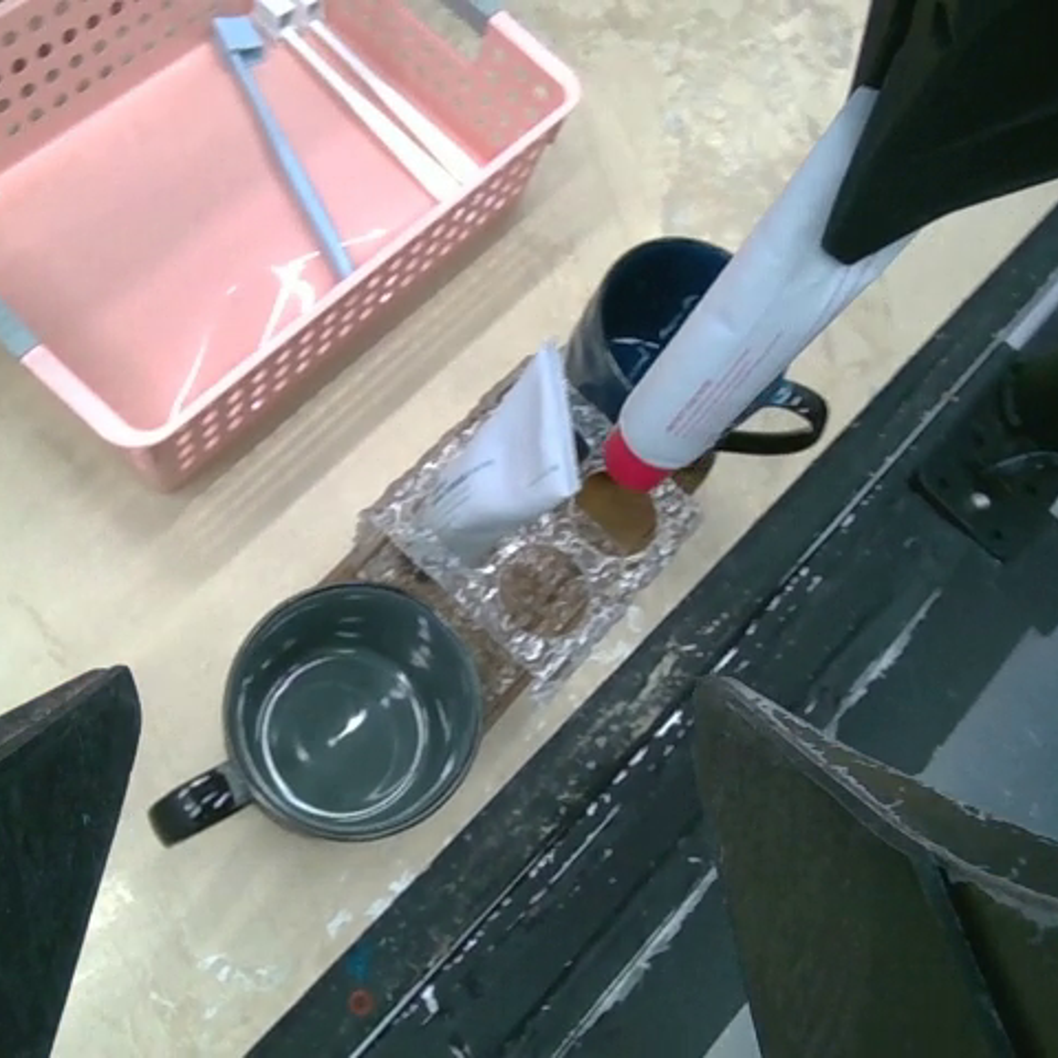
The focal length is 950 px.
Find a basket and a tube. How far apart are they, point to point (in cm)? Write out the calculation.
Basket: pixel (47, 148), depth ≈ 49.9 cm
Tube: pixel (781, 292), depth ≈ 26.1 cm
Difference in the image plane ≈ 33.6 cm
Depth difference = 49.9 - 26.1 = 23.8 cm
Straight-line distance = √(difference in the image plane² + depth difference²) = √(33.6² + 23.8²) = 41.2 cm
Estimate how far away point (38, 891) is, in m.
0.112
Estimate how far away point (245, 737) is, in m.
0.333
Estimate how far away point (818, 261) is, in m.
0.252
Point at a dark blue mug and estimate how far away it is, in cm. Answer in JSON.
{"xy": [651, 287], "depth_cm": 44.1}
